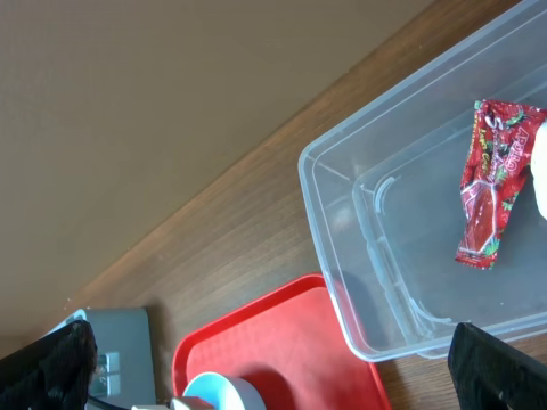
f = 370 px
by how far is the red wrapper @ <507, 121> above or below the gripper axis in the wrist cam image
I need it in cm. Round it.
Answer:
1 up
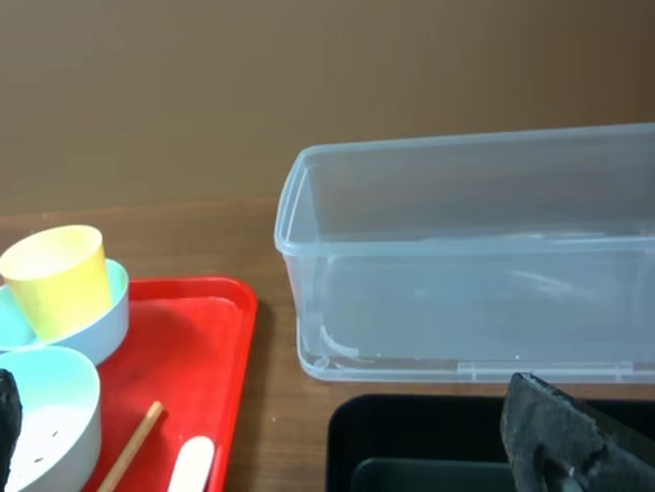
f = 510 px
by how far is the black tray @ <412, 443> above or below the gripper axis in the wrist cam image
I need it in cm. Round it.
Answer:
16 down
